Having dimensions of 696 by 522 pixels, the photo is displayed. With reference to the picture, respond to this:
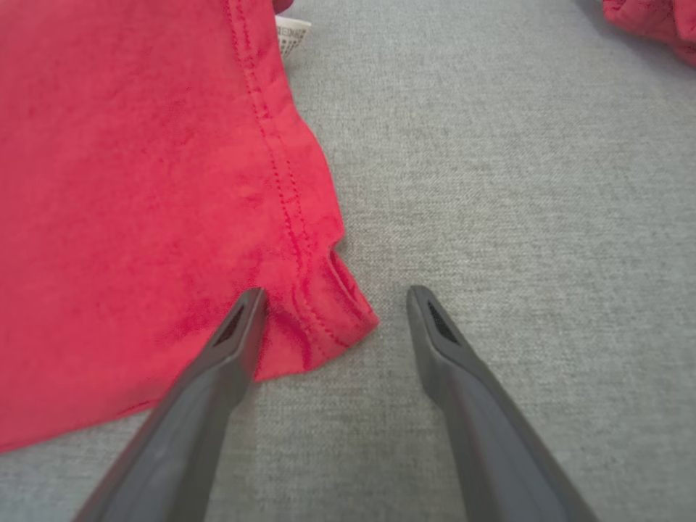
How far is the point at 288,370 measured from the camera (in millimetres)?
94

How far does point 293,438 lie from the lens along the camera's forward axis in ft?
0.283

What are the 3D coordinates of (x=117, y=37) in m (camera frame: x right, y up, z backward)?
(-0.081, 0.079, -0.127)

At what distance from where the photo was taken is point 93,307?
10.3 centimetres

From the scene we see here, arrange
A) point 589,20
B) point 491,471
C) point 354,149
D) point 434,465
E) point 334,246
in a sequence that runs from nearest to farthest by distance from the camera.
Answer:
1. point 491,471
2. point 434,465
3. point 334,246
4. point 354,149
5. point 589,20

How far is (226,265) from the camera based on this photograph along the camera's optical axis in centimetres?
11.0

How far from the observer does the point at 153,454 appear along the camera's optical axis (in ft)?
0.195

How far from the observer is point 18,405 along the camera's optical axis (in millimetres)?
92

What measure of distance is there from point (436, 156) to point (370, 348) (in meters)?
0.077

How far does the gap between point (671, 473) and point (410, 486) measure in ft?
0.202

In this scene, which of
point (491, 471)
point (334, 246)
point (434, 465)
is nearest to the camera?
point (491, 471)

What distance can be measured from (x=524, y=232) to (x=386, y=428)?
7.4 centimetres

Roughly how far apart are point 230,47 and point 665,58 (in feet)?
0.642

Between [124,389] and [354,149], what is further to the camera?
[354,149]

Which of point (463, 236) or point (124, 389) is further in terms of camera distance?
point (463, 236)

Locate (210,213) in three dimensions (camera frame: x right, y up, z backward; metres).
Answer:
(-0.045, 0.015, -0.117)

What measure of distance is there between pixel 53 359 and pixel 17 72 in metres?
0.099

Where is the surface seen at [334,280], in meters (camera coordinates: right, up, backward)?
(-0.004, -0.006, -0.103)

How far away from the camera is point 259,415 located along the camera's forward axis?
9.0cm

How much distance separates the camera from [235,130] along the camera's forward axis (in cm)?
13.1

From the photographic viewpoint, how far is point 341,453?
0.276 feet

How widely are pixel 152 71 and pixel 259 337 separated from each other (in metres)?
0.105

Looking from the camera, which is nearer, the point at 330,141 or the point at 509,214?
the point at 509,214
